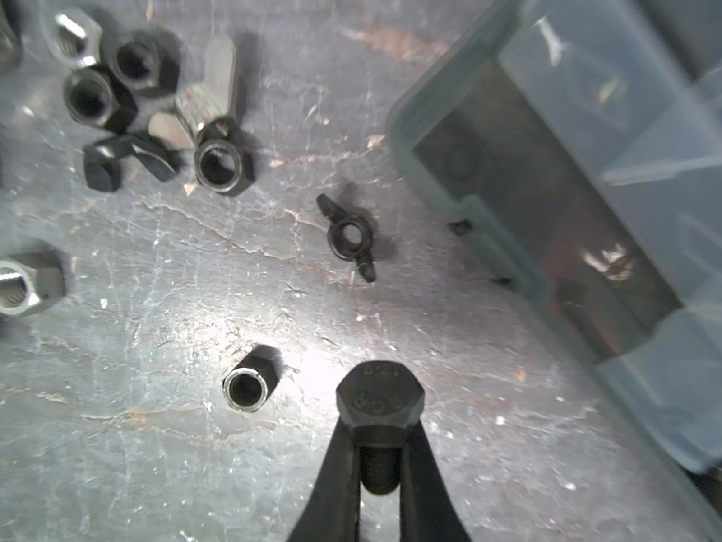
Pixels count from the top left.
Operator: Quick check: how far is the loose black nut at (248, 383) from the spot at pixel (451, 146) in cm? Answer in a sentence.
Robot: That's roughly 14.1 cm.
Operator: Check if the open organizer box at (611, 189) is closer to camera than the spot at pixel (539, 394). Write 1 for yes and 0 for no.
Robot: 1
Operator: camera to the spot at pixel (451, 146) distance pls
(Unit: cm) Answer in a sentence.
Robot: Its depth is about 13.4 cm.
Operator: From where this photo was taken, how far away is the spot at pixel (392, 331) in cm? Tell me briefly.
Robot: 15.0 cm from the camera.
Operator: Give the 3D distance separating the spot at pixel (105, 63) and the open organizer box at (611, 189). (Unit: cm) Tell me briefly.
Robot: ~22.4 cm
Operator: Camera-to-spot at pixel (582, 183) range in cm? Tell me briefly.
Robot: Approximately 13.3 cm.
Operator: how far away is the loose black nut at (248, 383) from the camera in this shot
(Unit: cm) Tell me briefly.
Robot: 15.1 cm.
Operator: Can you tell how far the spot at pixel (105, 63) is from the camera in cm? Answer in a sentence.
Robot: The spot at pixel (105, 63) sits about 13.5 cm away.
